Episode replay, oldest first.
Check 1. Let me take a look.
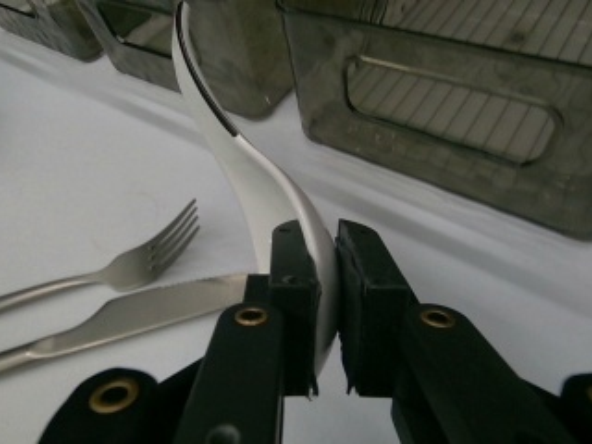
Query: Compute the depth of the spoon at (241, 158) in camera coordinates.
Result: 117 millimeters
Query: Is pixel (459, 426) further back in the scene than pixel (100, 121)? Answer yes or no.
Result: No
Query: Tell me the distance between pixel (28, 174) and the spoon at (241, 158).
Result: 204 millimeters
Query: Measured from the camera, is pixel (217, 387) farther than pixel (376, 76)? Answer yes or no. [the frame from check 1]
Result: No
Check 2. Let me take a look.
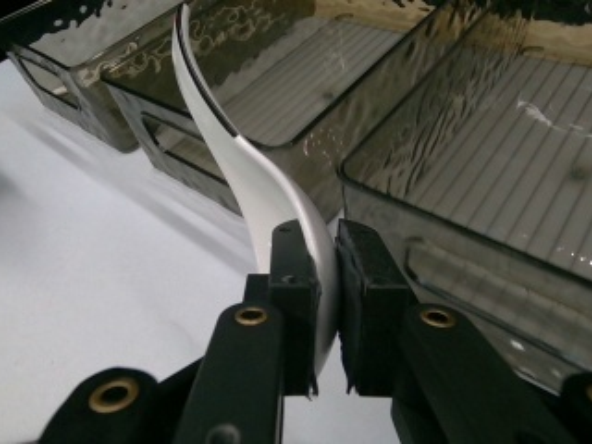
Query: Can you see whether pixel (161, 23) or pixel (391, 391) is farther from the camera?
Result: Pixel (161, 23)
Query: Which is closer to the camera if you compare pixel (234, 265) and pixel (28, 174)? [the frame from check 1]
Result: Pixel (234, 265)
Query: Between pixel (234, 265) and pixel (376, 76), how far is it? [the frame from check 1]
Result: 147 millimeters
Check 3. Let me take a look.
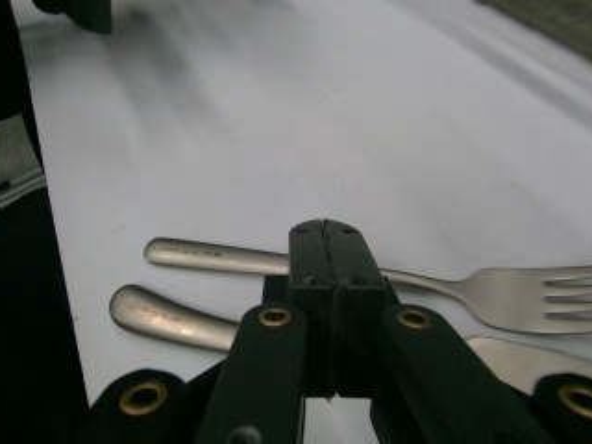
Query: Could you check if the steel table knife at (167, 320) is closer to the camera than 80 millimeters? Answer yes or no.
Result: No
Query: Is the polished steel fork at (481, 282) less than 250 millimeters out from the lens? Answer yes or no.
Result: Yes
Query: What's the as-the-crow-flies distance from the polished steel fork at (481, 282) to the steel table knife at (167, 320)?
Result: 117 millimeters
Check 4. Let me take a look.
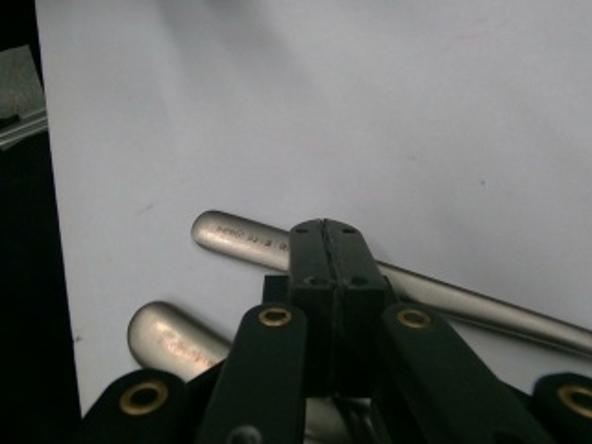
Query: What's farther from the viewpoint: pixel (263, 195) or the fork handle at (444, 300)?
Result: Pixel (263, 195)
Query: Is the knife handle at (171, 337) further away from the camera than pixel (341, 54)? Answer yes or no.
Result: No
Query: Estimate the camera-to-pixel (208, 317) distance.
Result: 111 millimeters
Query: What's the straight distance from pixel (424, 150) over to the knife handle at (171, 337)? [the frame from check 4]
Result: 93 millimeters
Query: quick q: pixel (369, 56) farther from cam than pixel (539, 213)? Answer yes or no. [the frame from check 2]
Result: Yes
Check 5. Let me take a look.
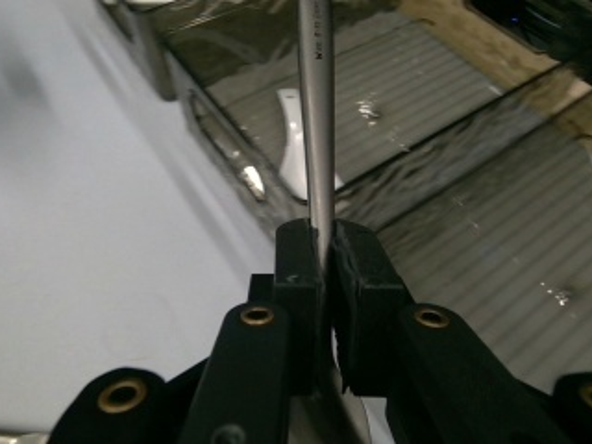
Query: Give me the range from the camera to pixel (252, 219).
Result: 262 millimeters
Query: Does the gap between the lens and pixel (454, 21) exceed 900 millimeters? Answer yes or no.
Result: No
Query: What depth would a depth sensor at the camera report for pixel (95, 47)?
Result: 343 millimeters
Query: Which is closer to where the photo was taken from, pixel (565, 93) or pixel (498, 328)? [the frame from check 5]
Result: Pixel (498, 328)
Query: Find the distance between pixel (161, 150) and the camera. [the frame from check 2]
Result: 255 millimeters
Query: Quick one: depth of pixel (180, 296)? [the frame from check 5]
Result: 233 millimeters
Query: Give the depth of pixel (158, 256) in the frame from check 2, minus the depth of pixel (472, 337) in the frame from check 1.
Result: 178 millimeters
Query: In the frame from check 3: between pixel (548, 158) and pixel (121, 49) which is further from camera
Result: Pixel (121, 49)
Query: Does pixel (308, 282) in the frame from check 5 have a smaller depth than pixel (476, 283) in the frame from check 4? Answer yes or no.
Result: Yes
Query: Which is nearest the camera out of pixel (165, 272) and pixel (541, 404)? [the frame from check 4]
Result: Pixel (541, 404)
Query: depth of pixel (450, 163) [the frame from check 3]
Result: 176 millimeters
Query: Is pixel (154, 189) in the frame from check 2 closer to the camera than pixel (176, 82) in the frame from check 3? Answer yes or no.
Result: No
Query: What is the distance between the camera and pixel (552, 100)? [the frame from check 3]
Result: 185 millimeters
